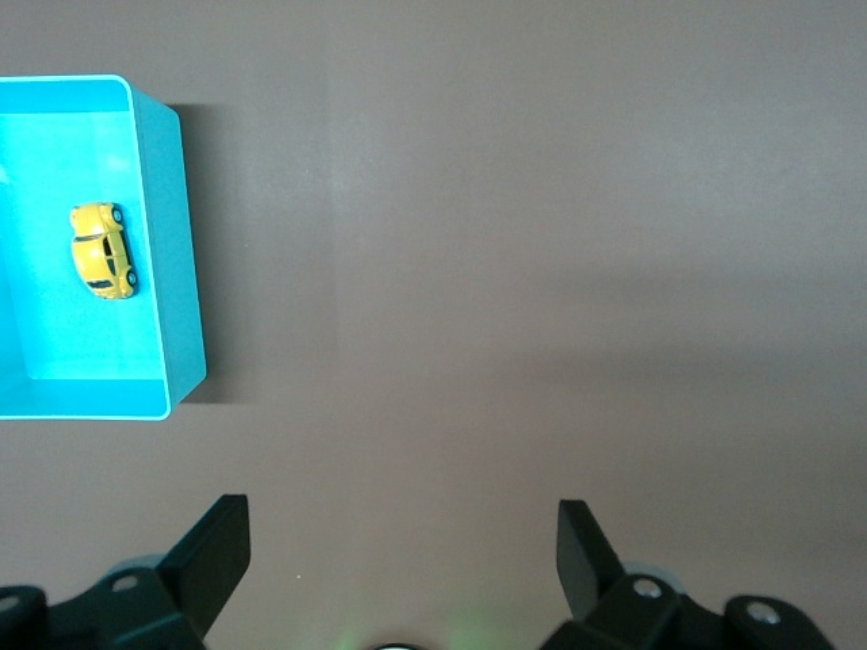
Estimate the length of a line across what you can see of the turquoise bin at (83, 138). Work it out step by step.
Real span ≈ 32.5 cm
Opposite edges: (102, 76), (102, 419)
Span in pixels = 419 - 76 = 343 px
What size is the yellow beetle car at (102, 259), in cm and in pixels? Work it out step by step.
Real span ≈ 10.3 cm
Opposite edges: (90, 203), (111, 298)
Span in pixels = sqrt((111 - 90)^2 + (298 - 203)^2) = 97 px
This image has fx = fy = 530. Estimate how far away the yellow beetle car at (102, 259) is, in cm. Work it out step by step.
Distance = focal length * real span / span in pixels = 530 * 10.3 / 97 = 56.3 cm
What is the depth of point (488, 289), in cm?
58.0
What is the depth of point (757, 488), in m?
0.62
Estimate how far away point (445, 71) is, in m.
0.53
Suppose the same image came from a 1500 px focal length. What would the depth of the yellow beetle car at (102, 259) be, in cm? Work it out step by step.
Distance = focal length * real span / span in pixels = 1500 * 10.3 / 97 = 159.3 cm
